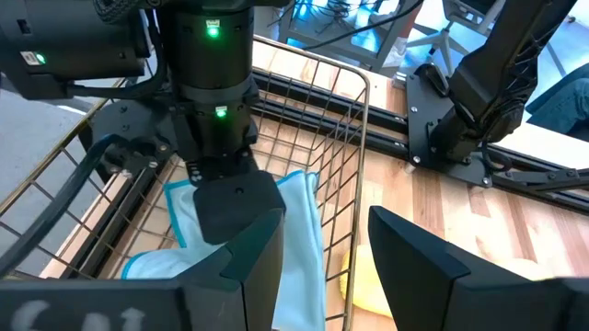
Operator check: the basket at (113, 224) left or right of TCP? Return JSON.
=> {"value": "left"}
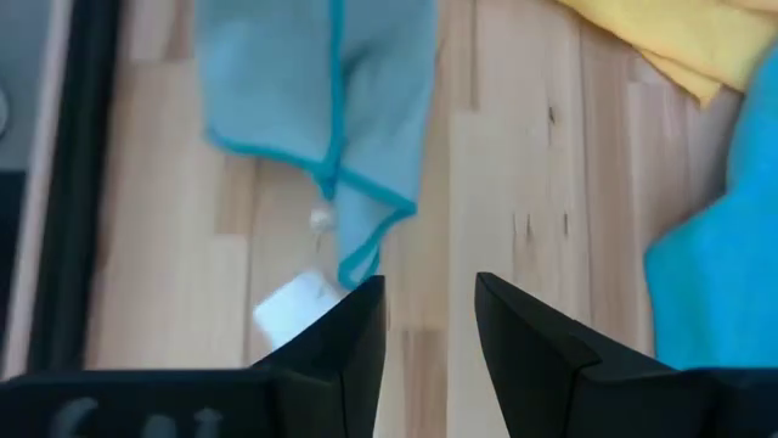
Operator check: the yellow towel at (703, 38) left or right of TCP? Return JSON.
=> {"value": "right"}
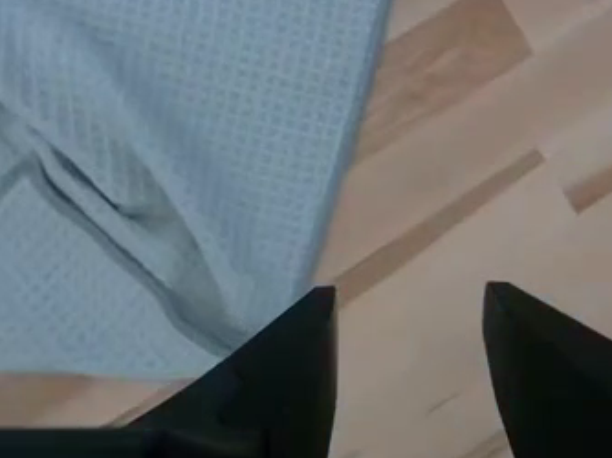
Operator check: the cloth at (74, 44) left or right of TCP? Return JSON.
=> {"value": "left"}
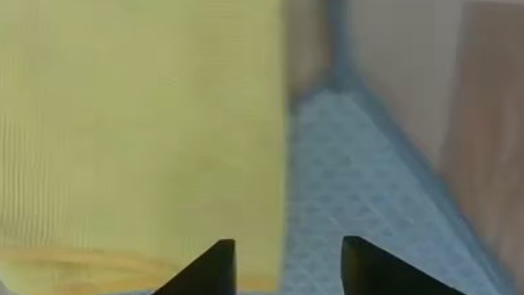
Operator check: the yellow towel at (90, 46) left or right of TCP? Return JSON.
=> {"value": "left"}
